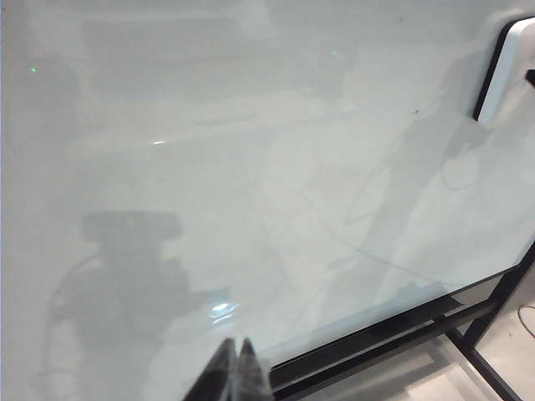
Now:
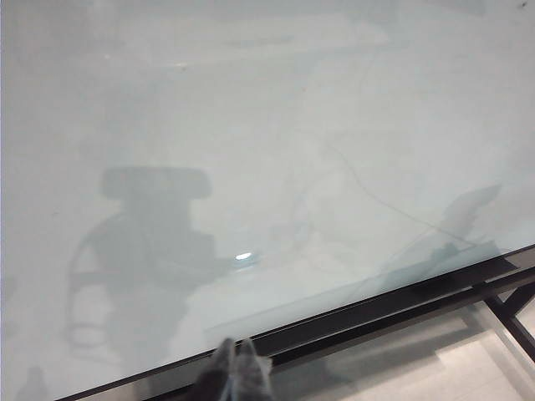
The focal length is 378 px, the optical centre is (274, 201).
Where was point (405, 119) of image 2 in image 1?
[342, 196]
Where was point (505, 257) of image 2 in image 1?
[451, 296]
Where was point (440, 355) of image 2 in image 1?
[410, 391]
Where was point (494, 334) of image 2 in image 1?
[458, 367]
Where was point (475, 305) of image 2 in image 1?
[437, 339]
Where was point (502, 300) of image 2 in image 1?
[462, 333]
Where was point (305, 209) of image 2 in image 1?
[269, 269]
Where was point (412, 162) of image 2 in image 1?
[353, 226]
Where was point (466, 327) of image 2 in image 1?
[432, 361]
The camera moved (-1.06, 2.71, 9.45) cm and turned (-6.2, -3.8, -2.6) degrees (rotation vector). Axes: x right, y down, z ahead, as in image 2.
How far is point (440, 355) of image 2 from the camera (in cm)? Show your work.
In image 1: (410, 391)
Lens distortion: small
Corrected for the turn = (410, 391) rotated by (6.2, 3.8, 2.6) degrees = (424, 352)
Shift in x = 424 − 440 = -16 px
Pixels from centre = 424 − 274 = 150 px
Depth = (focal length × move right − pixels from centre × move ahead) ÷ shift = (378 × (-1.06) − 150 × 9.45) ÷ (-16) = (-400.68 − 1417.5) ÷ (-16) = -1818.18 ÷ (-16) = 113.6 cm
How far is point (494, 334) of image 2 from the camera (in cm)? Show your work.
In image 1: (458, 367)
Lens distortion: small
Corrected for the turn = (458, 367) rotated by (6.2, 3.8, 2.6) degrees = (475, 333)
Shift in x = 475 − 494 = -19 px
Pixels from centre = 475 − 274 = 201 px
Depth = (focal length × move right − pixels from centre × move ahead) ÷ shift = (378 × (-1.06) − 201 × 9.45) ÷ (-19) = (-400.68 − 1899.45) ÷ (-19) = -2300.13 ÷ (-19) = 121.1 cm
